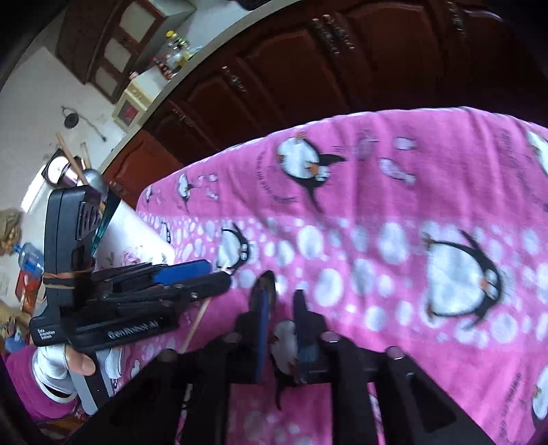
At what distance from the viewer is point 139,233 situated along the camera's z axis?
232 millimetres

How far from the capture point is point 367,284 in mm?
119

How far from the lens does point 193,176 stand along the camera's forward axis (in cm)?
25.1

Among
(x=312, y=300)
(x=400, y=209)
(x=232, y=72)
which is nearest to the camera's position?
(x=400, y=209)

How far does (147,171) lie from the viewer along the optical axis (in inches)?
43.20

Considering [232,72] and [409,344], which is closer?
[409,344]

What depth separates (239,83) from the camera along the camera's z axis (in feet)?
2.161

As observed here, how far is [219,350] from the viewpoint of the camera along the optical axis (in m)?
0.074

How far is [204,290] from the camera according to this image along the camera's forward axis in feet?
0.525

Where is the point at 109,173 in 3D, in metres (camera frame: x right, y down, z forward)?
(-0.968, -0.410, 0.900)

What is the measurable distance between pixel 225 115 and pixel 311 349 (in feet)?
3.346

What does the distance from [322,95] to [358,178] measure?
71.2cm

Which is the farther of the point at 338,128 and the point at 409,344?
the point at 338,128

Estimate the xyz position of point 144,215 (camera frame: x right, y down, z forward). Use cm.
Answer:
(-27.9, -5.9, 38.6)

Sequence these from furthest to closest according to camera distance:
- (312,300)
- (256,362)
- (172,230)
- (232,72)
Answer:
(232,72) → (172,230) → (312,300) → (256,362)

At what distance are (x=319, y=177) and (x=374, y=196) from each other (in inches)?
1.65

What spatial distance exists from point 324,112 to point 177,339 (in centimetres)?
83.7

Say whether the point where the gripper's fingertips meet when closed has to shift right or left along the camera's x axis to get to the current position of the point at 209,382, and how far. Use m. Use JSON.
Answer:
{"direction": "left", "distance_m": 0.023}

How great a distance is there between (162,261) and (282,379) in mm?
223

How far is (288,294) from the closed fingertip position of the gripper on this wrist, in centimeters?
2.1

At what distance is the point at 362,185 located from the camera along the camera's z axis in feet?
0.409

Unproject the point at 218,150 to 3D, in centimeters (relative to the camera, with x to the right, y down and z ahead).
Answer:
(-32.1, -52.3, 107.5)

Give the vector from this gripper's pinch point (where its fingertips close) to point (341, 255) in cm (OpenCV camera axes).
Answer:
(4.3, -2.8, 0.8)

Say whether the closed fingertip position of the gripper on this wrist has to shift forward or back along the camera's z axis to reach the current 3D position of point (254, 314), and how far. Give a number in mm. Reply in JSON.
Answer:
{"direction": "back", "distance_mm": 27}

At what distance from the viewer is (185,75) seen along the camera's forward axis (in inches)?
24.83

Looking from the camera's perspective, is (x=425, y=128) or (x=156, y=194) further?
(x=156, y=194)

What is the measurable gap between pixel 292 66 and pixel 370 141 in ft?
2.282
